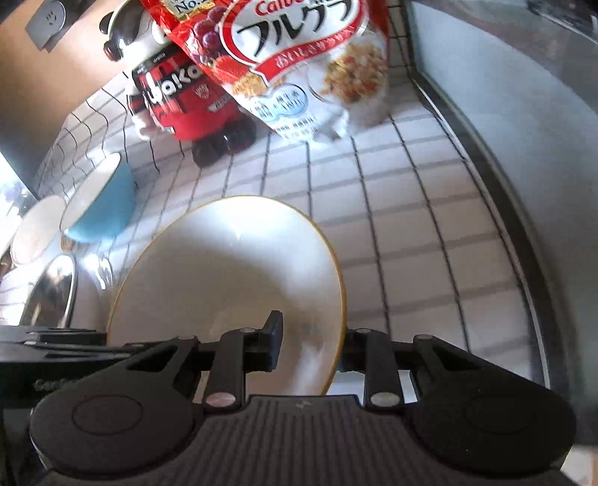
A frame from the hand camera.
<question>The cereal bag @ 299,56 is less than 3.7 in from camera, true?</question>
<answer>No</answer>
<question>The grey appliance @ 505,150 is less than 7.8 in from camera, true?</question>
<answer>Yes</answer>
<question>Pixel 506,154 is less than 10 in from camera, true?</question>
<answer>Yes</answer>
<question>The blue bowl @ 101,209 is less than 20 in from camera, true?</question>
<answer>Yes</answer>
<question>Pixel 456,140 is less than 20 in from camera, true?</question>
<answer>Yes</answer>
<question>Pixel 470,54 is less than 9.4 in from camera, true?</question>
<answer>Yes</answer>
